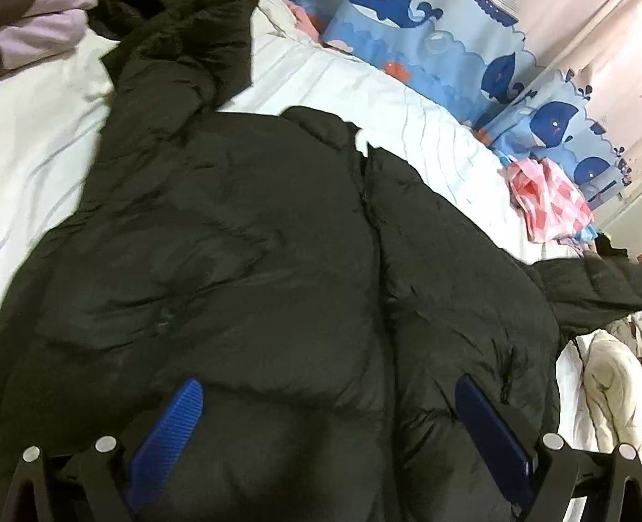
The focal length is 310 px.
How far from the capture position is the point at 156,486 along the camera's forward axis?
0.06m

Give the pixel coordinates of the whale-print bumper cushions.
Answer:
(392,11)

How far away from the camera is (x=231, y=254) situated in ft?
0.72

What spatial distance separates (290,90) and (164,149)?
0.44 meters

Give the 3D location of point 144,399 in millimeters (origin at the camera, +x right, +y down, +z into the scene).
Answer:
(-94, 70, 131)

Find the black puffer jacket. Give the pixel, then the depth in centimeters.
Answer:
[226,267], 20.8 centimeters

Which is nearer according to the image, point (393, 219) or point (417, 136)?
point (393, 219)

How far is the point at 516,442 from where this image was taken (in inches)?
2.41

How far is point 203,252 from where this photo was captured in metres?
0.21

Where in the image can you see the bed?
[16,167]

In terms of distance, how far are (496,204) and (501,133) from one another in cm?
39.9

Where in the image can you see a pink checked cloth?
(552,197)

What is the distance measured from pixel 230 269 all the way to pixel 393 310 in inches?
5.66

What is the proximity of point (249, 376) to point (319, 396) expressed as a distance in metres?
0.04

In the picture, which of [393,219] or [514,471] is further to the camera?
[393,219]

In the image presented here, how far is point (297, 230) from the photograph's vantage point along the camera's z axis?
284 mm

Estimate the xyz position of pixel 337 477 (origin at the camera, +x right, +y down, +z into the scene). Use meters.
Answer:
(0.008, 0.117, 0.138)

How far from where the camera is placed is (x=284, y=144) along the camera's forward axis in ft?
1.21

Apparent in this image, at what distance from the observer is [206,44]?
0.27m

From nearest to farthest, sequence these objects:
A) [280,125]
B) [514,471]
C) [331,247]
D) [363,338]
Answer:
1. [514,471]
2. [363,338]
3. [331,247]
4. [280,125]

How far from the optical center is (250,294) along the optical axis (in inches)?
7.93
